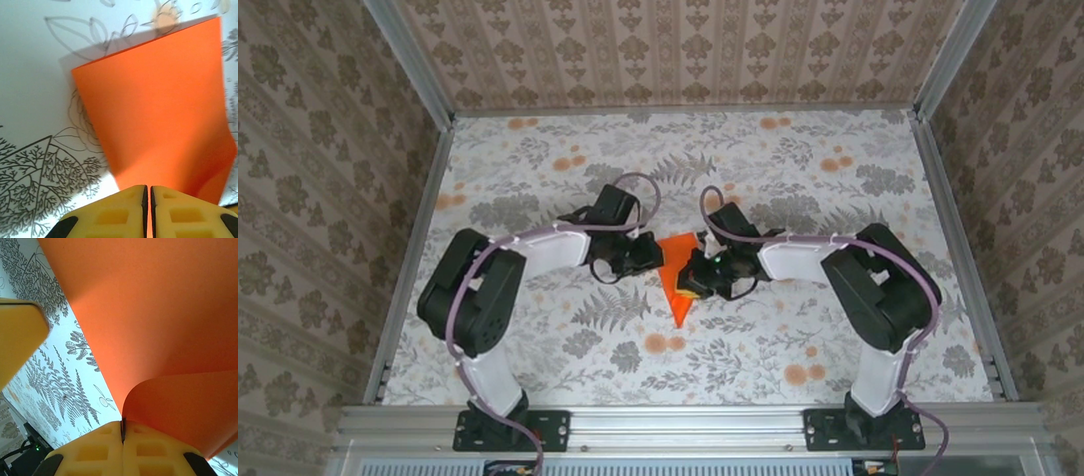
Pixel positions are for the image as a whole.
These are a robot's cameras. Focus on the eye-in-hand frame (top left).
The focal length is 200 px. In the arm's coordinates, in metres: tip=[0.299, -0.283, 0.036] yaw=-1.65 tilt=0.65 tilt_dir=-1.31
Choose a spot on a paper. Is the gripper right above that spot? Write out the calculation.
Paper: pixel (159, 111)
Spot straight below the gripper: (126, 175)
Error right in the picture ≈ 0.021 m
Error up in the picture ≈ 0.034 m
Picture right, in the arm's axes = (cos(yaw), sin(yaw)) = (cos(-1.65), sin(-1.65)) = (-0.079, -0.997)
Picture up, in the arm's axes = (-sin(yaw), cos(yaw)) = (0.997, -0.079)
Move = error right × picture right + error up × picture up = 0.021 × (-0.079, -0.997) + 0.034 × (0.997, -0.079) = (0.032, -0.024) m
Target = tip + move = (0.299, -0.283) + (0.032, -0.024) = (0.331, -0.307) m
Length of the move = √(0.032² + (-0.024)²) = 0.040 m
Lined up (within 0.02 m)? 0.040 ≥ 0.02, so no
